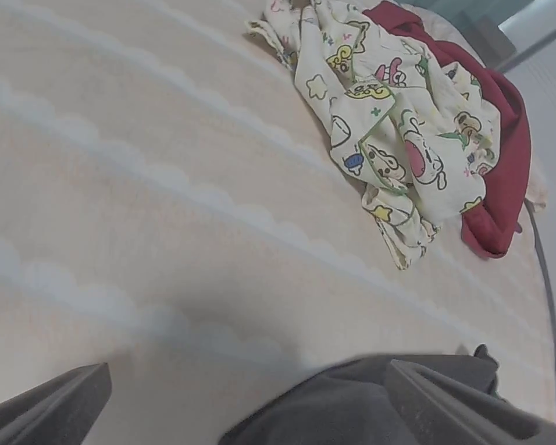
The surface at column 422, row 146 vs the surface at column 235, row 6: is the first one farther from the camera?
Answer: Nope
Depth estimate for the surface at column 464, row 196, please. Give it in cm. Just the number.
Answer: 24.0
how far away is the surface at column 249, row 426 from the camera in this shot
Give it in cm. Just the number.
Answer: 13.0
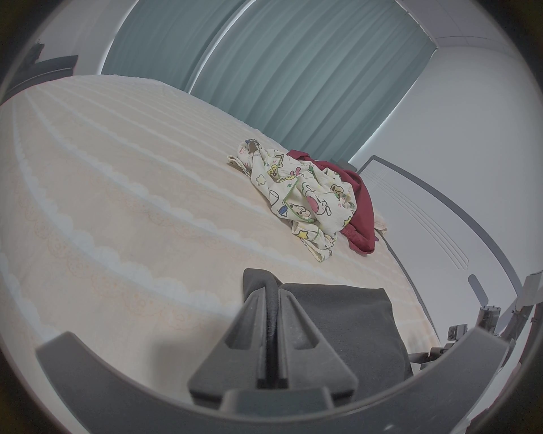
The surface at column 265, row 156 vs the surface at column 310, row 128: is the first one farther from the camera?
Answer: Nope
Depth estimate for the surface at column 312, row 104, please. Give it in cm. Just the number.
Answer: 114.3
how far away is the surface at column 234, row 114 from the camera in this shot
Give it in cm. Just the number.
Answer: 119.6
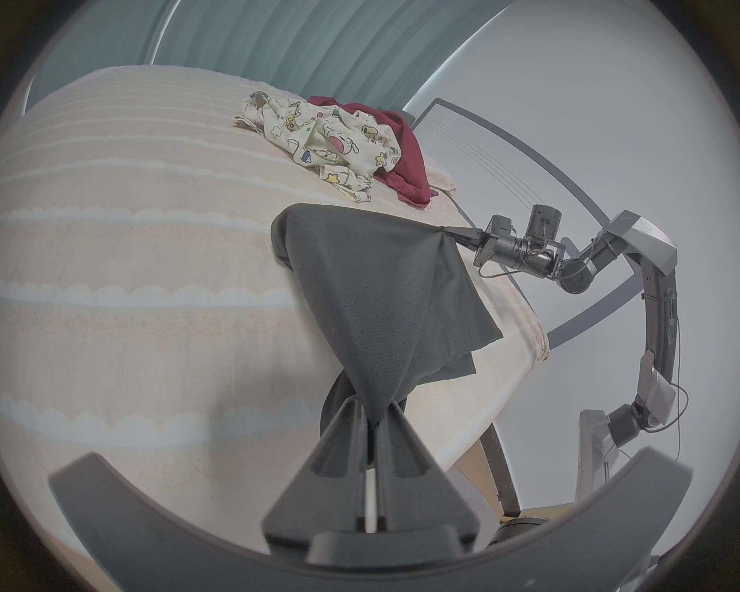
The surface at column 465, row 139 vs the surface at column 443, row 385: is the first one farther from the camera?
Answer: Yep
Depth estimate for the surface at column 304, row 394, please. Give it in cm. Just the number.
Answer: 11.0
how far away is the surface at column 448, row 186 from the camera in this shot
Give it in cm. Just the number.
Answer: 85.4
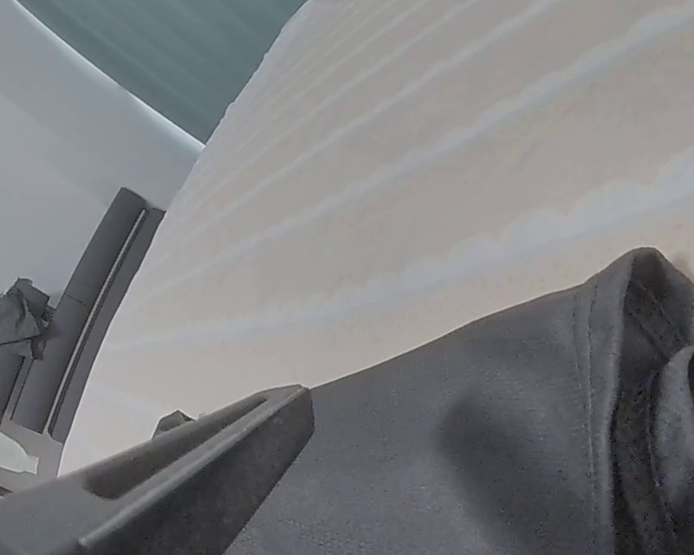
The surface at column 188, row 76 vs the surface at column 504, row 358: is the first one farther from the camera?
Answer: Yep
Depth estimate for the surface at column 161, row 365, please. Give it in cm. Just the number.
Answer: 47.6
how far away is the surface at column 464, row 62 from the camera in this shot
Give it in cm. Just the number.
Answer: 24.3
